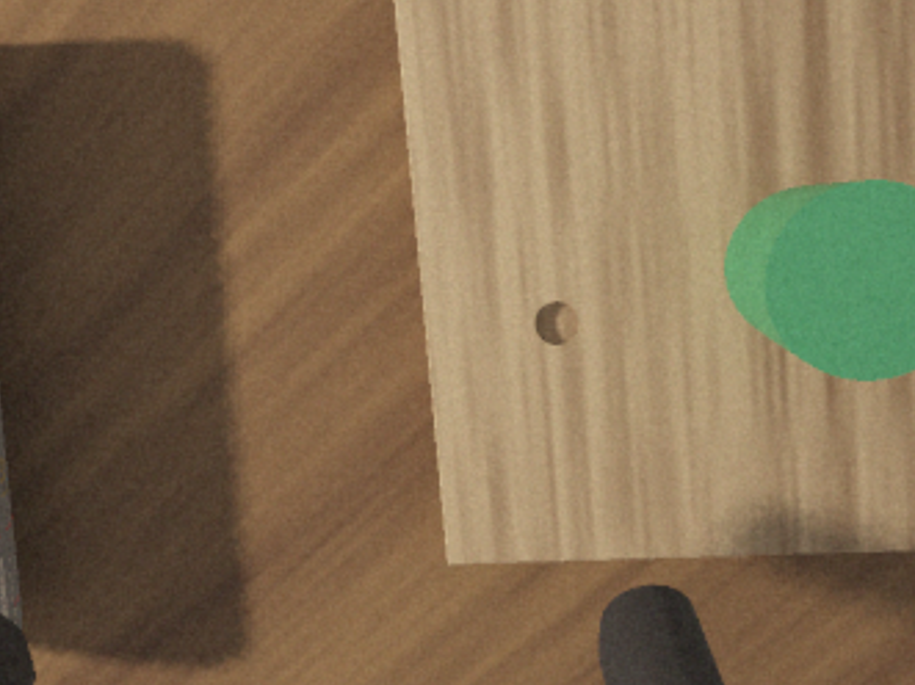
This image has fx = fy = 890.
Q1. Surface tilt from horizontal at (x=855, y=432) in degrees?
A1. 0 deg.

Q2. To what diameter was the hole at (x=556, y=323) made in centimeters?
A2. 1 cm.

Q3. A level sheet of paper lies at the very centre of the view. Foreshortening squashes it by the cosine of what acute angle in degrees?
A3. 11 deg.

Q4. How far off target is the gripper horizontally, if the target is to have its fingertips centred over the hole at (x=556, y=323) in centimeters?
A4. 4 cm.

